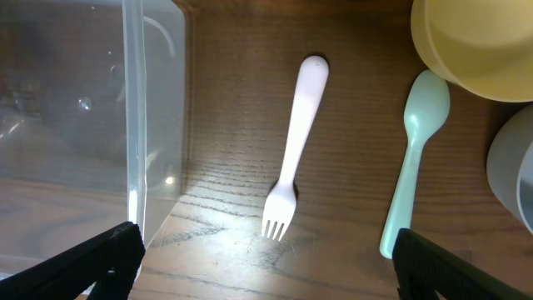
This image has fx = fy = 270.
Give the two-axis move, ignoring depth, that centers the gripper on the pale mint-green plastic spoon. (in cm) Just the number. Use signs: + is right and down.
12.2, -1.2
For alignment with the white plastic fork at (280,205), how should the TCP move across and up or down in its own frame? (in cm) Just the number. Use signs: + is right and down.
1.3, 6.6
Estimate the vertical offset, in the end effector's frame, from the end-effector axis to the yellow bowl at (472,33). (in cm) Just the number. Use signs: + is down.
-6.6
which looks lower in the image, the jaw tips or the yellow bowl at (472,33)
the jaw tips
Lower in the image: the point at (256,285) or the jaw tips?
the point at (256,285)
